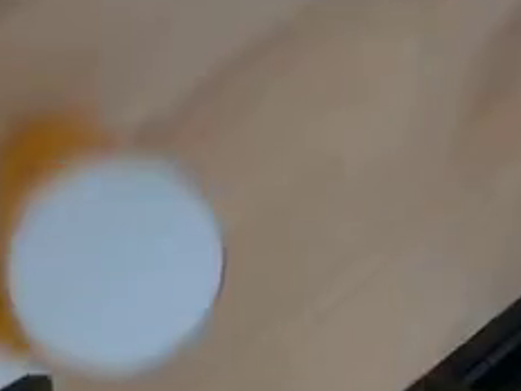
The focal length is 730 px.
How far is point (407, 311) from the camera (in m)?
0.261
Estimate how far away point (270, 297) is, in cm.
23.7
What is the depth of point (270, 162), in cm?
21.6
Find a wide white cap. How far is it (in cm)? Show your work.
Position in the image: (115, 246)
Edges: (13, 300), (220, 231)
Span in the image = sqrt((220 - 13)^2 + (300 - 231)^2) = 218 px
Real span: about 4.2 cm
Distance = focal length * real span / span in the image = 730 * 4.2 / 218 = 14.1 cm
